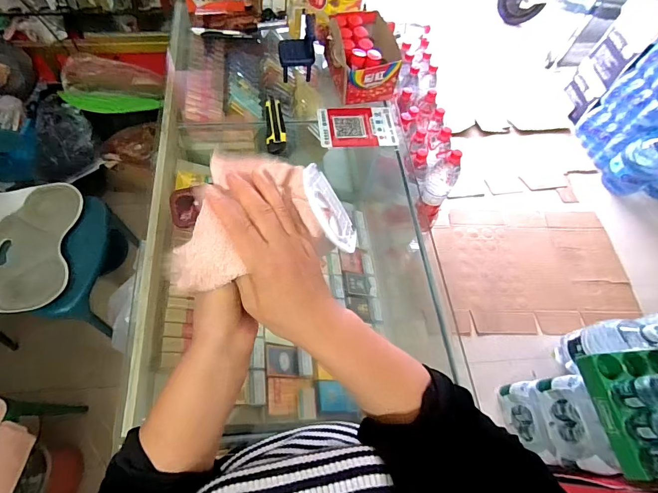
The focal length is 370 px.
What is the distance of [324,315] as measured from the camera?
0.351 metres

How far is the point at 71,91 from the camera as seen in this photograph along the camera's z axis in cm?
129.6

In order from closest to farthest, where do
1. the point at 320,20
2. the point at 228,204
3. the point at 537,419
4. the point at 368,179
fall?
the point at 228,204 → the point at 320,20 → the point at 368,179 → the point at 537,419

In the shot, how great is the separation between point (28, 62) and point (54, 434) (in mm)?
1337

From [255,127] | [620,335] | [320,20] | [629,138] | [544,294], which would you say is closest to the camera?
[320,20]

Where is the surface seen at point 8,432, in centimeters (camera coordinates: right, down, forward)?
(-77.9, 45.3, 83.7)

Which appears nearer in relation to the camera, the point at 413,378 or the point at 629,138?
the point at 413,378

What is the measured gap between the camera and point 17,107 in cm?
127.4

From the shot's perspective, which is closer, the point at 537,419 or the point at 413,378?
the point at 413,378

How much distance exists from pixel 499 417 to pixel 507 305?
1.668 feet

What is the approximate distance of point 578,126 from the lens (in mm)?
2457

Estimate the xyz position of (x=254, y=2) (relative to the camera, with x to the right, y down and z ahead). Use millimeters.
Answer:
(-189, -613, 922)

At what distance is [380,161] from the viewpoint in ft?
3.473

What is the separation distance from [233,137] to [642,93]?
82.95 inches

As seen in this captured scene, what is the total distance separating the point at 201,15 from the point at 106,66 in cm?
62.8

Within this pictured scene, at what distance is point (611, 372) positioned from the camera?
107.7 cm

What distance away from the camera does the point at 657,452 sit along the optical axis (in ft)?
3.006

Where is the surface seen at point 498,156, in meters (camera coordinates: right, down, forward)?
(0.969, -0.523, 2.261)

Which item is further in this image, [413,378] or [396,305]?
[396,305]

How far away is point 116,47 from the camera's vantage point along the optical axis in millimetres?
1364

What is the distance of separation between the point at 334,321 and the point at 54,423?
1.393m

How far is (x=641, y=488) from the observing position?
95.5 cm

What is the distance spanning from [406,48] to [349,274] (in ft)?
2.962
